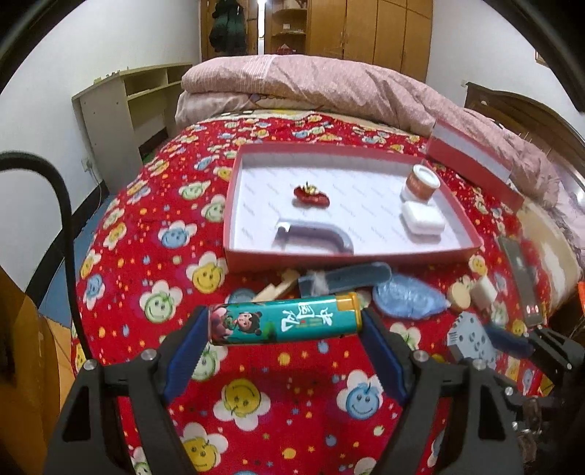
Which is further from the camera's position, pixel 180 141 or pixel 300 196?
pixel 180 141

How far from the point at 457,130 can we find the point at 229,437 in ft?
2.436

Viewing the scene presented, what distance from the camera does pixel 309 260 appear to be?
171 mm

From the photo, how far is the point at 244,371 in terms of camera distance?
14.4cm

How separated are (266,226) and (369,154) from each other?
0.623 ft

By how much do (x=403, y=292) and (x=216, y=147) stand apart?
1.187ft

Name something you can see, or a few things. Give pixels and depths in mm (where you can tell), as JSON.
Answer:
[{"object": "wooden block", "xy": [278, 289], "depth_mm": 171}, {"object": "white case", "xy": [422, 219], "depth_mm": 212}, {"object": "clear blue tape dispenser", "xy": [410, 298]}, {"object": "teal lighter", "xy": [283, 322], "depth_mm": 107}, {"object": "round wooden disc", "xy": [460, 296], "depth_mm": 170}, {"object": "blue curved case", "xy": [344, 280], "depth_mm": 176}]

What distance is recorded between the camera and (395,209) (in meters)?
0.247

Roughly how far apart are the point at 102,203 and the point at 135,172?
0.347 meters

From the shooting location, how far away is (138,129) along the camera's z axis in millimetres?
1275

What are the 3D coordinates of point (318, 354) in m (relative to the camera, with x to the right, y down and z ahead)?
(0.026, 0.078, 0.153)

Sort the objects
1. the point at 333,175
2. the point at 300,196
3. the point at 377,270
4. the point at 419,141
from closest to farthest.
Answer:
the point at 377,270 → the point at 300,196 → the point at 333,175 → the point at 419,141

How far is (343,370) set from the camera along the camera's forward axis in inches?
5.71

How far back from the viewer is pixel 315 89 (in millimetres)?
579

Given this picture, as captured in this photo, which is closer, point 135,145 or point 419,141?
point 419,141

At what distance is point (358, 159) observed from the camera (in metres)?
0.287

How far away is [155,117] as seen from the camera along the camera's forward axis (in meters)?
1.453

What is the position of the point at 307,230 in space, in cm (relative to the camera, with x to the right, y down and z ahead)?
(2.2, -1.8, 20.4)
